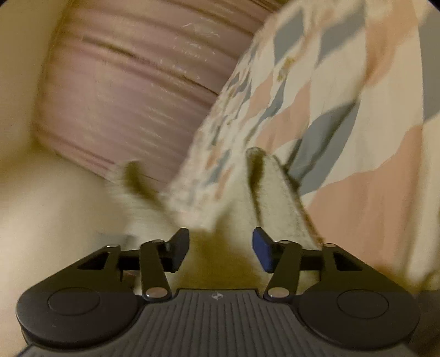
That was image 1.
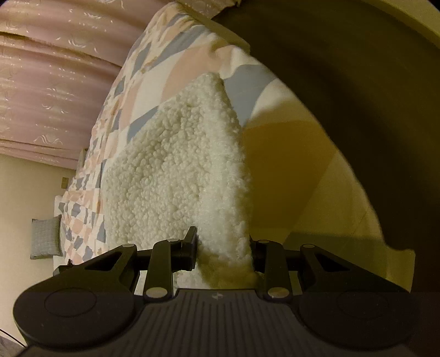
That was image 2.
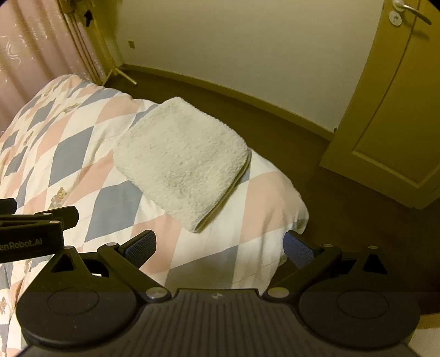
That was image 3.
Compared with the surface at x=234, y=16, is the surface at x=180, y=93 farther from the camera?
Yes
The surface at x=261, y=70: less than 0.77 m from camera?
No
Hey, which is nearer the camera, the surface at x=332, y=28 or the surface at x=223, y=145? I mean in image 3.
The surface at x=223, y=145
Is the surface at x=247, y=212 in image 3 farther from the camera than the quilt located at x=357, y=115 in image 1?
Yes
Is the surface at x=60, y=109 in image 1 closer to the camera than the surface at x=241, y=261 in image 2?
No
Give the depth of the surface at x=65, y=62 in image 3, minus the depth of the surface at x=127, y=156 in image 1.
-0.97 m
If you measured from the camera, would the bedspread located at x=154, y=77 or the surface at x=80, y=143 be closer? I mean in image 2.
The bedspread located at x=154, y=77
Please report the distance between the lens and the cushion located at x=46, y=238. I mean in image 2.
1.38 m
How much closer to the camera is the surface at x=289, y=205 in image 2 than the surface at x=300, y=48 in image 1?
0.19 m
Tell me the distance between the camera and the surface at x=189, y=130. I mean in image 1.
2.04 m
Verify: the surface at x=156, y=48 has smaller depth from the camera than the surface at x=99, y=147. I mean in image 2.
Yes
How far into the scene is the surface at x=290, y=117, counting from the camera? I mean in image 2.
0.22 m
